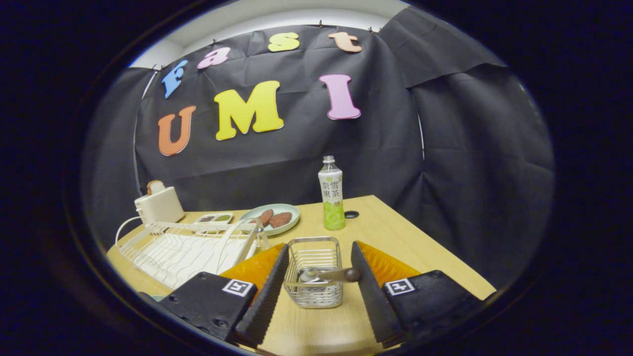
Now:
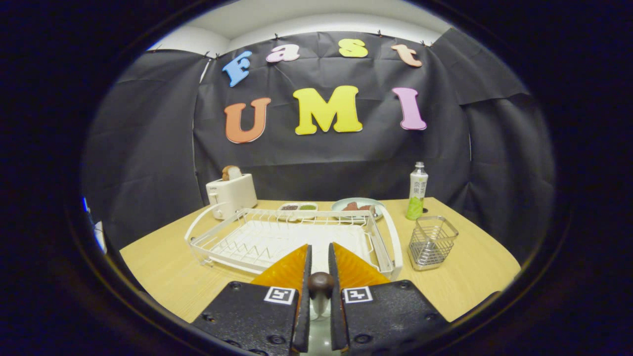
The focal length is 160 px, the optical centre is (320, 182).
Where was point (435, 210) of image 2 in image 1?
[369, 211]
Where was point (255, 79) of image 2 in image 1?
[185, 88]
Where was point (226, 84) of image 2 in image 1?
[162, 96]
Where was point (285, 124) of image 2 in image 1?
[208, 131]
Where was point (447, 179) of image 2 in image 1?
[393, 171]
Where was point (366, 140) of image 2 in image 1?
[288, 137]
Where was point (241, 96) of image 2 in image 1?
[172, 106]
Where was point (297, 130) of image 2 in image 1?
[218, 136]
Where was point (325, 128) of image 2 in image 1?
[244, 130]
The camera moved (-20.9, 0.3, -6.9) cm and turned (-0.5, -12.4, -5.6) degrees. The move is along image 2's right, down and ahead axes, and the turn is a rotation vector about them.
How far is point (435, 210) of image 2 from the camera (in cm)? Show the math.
Same point in image 1: (369, 211)
Lens distortion: too large to triangulate
Estimated depth ≈ 49.5 cm
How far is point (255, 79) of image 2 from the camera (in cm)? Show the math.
Same point in image 1: (185, 88)
Lens distortion: too large to triangulate
Estimated depth ≈ 71.8 cm
